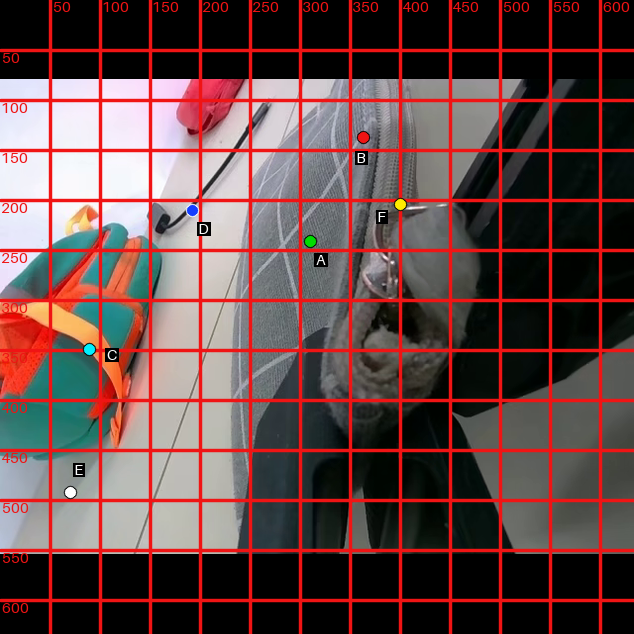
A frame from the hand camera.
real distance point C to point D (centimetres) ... 21.8
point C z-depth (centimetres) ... 29.0
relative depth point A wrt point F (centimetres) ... 3.3
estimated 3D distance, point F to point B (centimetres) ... 3.6
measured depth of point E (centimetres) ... 37.7
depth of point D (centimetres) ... 44.7
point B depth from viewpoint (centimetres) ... 11.3
